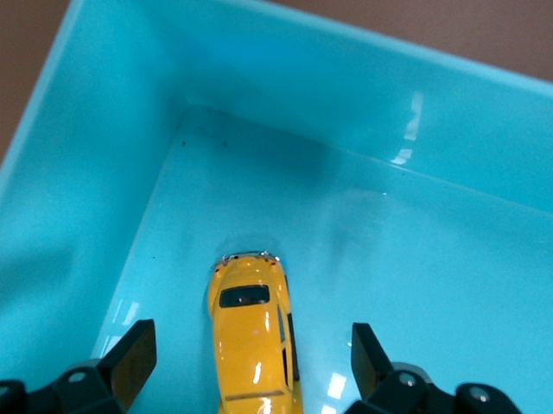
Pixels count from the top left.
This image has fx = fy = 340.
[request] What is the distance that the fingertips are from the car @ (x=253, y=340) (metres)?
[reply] Roughly 0.007 metres
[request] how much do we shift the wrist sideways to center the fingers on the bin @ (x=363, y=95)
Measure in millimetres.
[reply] 53 millimetres to the right
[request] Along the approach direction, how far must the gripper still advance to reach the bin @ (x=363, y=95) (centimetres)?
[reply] Roughly 1.3 centimetres
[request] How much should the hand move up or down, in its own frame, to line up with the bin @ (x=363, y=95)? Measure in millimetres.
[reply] 115 millimetres up
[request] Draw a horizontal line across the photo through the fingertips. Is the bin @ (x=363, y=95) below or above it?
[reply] Above
